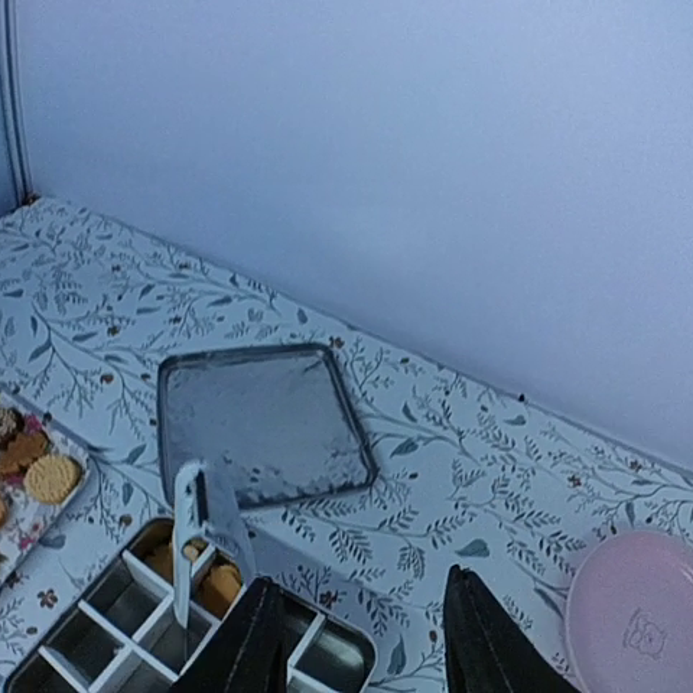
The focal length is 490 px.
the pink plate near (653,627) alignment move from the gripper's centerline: 10.2 in to the right / 11.0 in down
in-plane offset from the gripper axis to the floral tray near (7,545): 11.1 in to the left / 7.4 in down
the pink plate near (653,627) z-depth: 13.0 in
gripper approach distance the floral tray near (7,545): 5.7 in
